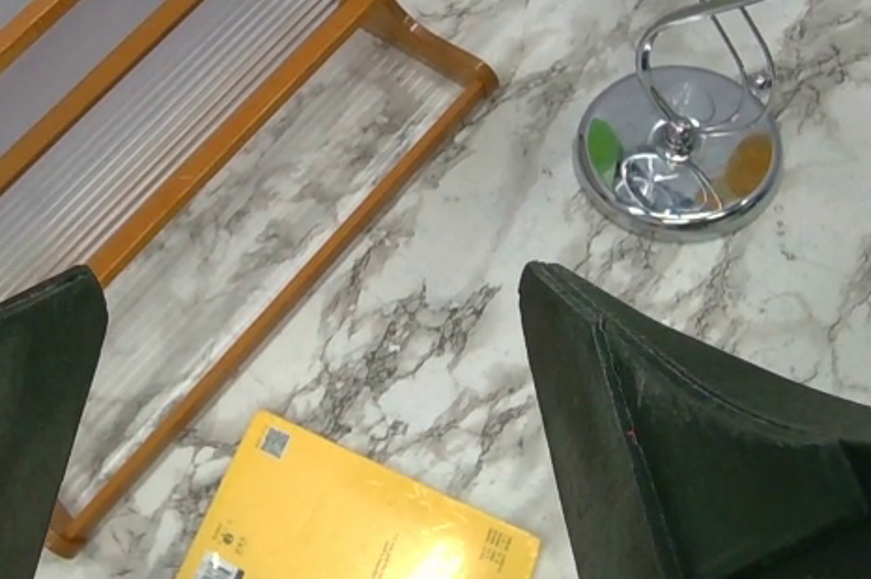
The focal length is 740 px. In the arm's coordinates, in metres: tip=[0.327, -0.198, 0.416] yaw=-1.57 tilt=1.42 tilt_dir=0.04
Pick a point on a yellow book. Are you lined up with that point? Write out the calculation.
Yellow book: pixel (316, 538)
Spot straight below the gripper: (481, 512)
Error right in the picture ≈ -0.111 m
Error up in the picture ≈ -0.012 m
Picture right, in the arm's axes = (cos(yaw), sin(yaw)) = (cos(-1.57), sin(-1.57)) = (0.001, -1.000)
Picture up, in the arm's axes = (-sin(yaw), cos(yaw)) = (1.000, 0.001)
Move = error right × picture right + error up × picture up = -0.111 × (0.001, -1.000) + (-0.012) × (1.000, 0.001) = (-0.012, 0.111) m
Target = tip + move = (0.327, -0.198) + (-0.012, 0.111) = (0.315, -0.087) m
Length of the move = √((-0.012)² + 0.111²) = 0.112 m
Lined up (within 0.02 m)? 0.112 ≥ 0.02, so no
